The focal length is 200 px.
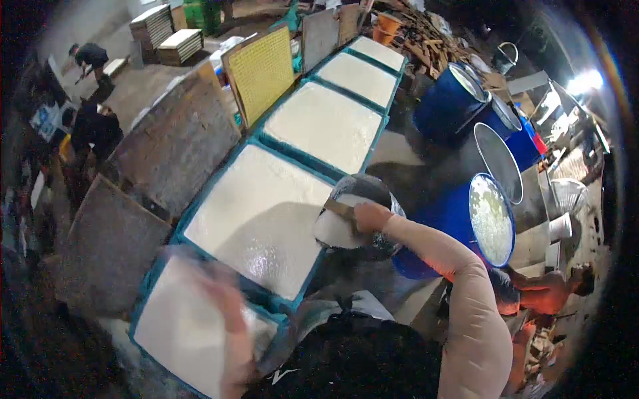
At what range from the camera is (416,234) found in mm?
394

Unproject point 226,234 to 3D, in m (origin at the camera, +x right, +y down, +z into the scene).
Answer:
(-0.298, 0.133, 0.706)

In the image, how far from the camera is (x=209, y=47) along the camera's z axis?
7.139ft

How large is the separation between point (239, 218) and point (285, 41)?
88.2 cm

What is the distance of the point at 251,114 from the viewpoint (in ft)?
2.869

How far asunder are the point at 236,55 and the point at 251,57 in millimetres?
96

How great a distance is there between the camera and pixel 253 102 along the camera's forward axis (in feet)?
2.749

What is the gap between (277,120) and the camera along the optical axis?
35.59 inches

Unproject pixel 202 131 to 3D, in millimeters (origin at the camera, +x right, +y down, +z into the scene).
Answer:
(-386, -252, 656)

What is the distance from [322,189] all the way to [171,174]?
571mm

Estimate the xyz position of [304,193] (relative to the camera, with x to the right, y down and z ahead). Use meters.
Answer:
(-0.010, -0.022, 0.784)

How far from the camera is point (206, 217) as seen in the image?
716 mm

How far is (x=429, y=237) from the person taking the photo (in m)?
0.372

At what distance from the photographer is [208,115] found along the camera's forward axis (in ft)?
2.128

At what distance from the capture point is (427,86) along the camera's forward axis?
1810mm

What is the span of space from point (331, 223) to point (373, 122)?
62.3 centimetres
